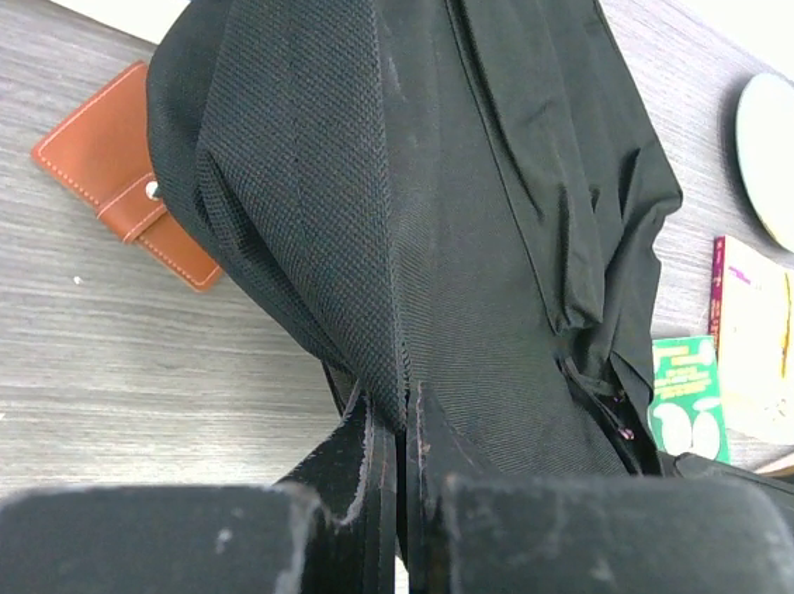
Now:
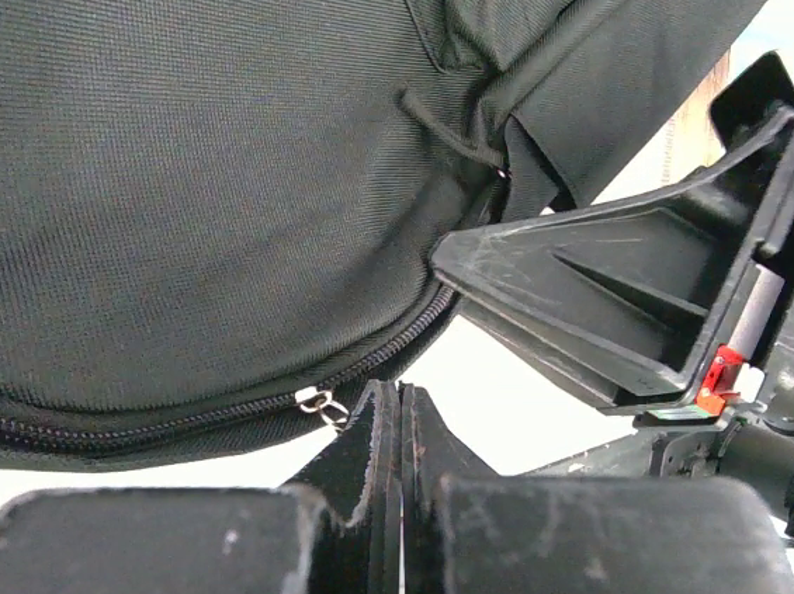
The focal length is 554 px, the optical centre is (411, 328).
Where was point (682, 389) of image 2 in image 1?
out of view
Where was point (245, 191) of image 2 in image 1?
hidden
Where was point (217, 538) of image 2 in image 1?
on the gripper
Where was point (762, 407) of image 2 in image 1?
out of view
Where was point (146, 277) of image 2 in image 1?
hidden
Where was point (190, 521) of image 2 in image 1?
on the gripper
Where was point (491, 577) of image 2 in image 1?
on the gripper
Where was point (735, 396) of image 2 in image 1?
out of view
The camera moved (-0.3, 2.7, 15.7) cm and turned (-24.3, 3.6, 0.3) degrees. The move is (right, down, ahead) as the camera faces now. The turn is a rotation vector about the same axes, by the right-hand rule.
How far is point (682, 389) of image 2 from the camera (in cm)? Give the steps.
Match in image 1: out of view, so can't triangulate
Depth ≈ 14.9 cm
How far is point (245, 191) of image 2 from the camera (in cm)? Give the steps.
Match in image 1: hidden, so can't triangulate
Depth ≈ 19.6 cm
